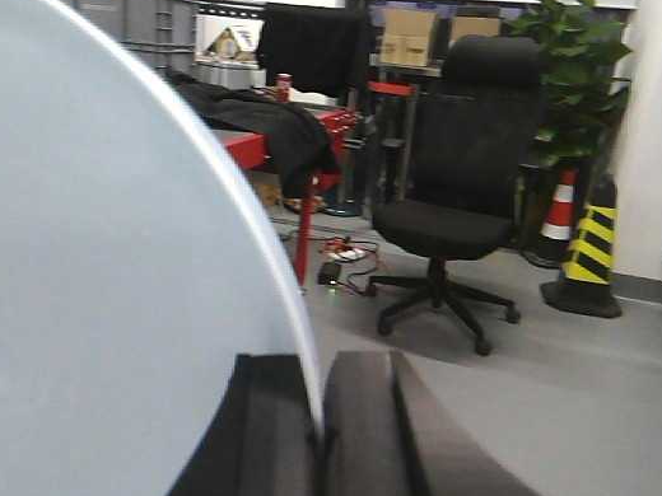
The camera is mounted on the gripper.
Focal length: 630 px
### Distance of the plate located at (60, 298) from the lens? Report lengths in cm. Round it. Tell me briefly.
14cm, roughly.

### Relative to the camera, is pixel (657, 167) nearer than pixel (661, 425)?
No

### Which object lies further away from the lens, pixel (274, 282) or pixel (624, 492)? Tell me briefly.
pixel (624, 492)

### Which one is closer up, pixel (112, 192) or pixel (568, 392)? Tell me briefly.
pixel (112, 192)

